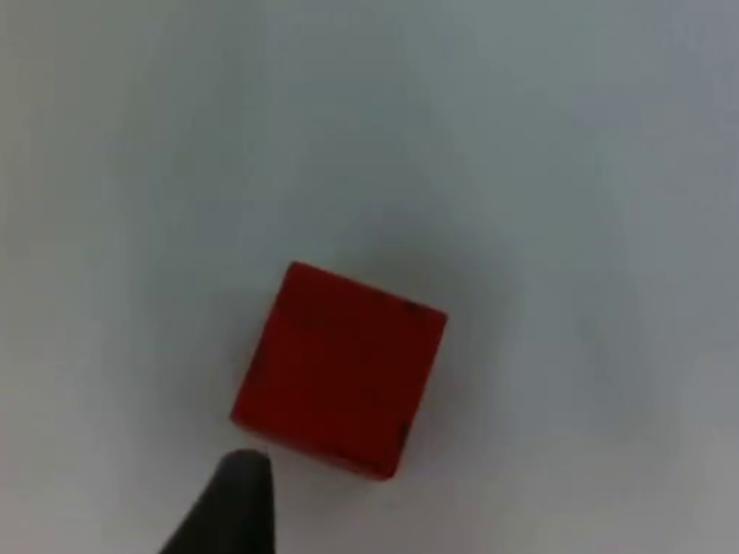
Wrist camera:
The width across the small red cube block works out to 4.8 cm.
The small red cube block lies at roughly 25.5 cm from the camera.
